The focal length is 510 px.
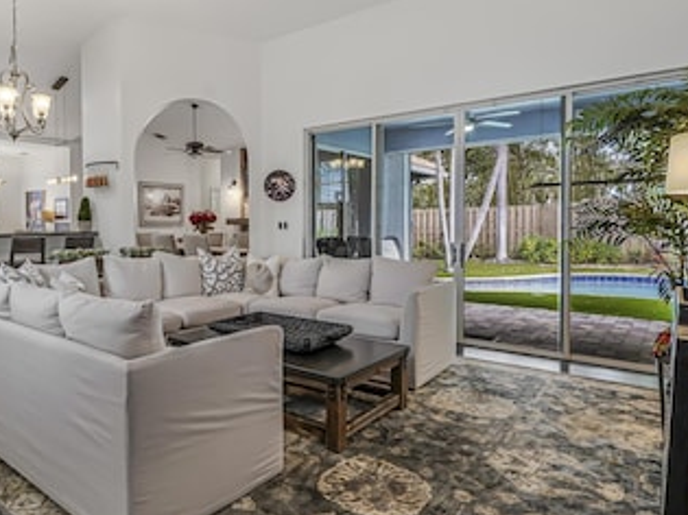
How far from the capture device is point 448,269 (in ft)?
17.6

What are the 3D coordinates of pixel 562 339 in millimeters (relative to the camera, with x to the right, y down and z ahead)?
(1789, 678, 4761)

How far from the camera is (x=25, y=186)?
9.78 metres

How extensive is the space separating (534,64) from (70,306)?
4.26 metres

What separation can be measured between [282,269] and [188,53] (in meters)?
3.02

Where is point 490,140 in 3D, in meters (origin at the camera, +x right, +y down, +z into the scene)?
(1.35, -1.15, 5.19)

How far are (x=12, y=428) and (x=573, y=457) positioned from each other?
2.73m

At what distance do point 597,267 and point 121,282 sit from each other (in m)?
4.14

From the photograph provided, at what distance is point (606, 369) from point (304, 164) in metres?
3.64

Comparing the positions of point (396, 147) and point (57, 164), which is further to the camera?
point (57, 164)

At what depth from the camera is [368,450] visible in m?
2.73

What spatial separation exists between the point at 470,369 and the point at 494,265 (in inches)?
60.4

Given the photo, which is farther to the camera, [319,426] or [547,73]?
[547,73]

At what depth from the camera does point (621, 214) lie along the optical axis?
3.51 meters

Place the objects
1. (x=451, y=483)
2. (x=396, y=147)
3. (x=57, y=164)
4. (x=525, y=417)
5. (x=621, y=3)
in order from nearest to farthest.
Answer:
1. (x=451, y=483)
2. (x=525, y=417)
3. (x=621, y=3)
4. (x=396, y=147)
5. (x=57, y=164)

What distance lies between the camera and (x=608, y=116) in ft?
11.0

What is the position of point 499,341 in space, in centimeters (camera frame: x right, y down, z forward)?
(139, 77, 517)

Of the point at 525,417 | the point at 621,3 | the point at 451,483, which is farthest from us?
the point at 621,3

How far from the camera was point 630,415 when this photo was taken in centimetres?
343

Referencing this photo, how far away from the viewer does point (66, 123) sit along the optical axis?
8454 millimetres

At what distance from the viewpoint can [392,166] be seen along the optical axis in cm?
589

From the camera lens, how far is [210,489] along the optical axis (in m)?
2.03

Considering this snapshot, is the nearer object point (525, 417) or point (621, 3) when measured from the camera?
point (525, 417)
